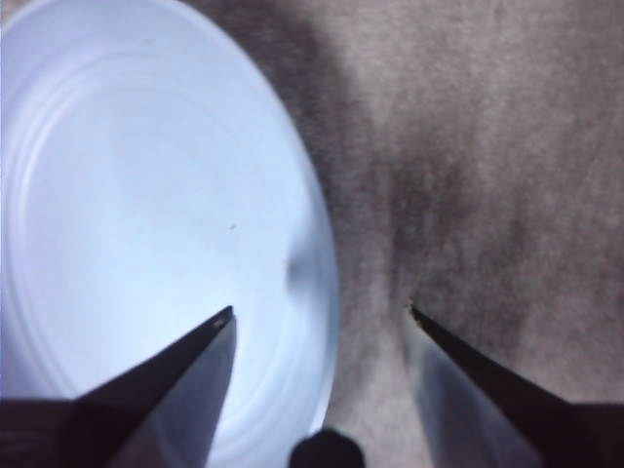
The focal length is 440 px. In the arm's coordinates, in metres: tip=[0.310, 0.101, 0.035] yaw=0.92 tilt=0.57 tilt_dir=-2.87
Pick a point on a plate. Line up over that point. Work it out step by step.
Plate: at (126, 195)
Where the gripper would land: (357, 318)
Offset right in the image: about -0.095 m
Offset up in the image: about 0.042 m
Image right, in the arm's axes = (cos(yaw), sin(yaw)) = (cos(0.92), sin(0.92)) = (0.606, 0.796)
Image up, in the arm's axes = (-sin(yaw), cos(yaw)) = (-0.796, 0.606)
Move = offset right * image right + offset up * image up = -0.095 * (0.606, 0.796) + 0.042 * (-0.796, 0.606) = (-0.091, -0.050) m
New position = tip + move = (0.310, 0.101) + (-0.091, -0.050) = (0.219, 0.051) m
Distance to move = sqrt((-0.091)^2 + (-0.050)^2) = 0.104 m
Lined up already (within 0.02 m)? 0.104 >= 0.02, so no
